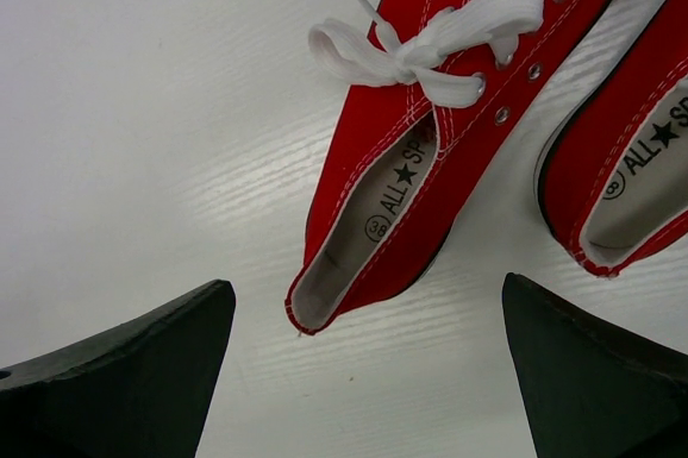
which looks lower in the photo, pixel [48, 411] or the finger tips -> Pixel [48, 411].
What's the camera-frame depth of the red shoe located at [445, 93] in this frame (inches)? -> 5.6 in.
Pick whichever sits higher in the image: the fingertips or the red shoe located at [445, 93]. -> The red shoe located at [445, 93].
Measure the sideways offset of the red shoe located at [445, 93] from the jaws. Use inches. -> Right 1.0 in.
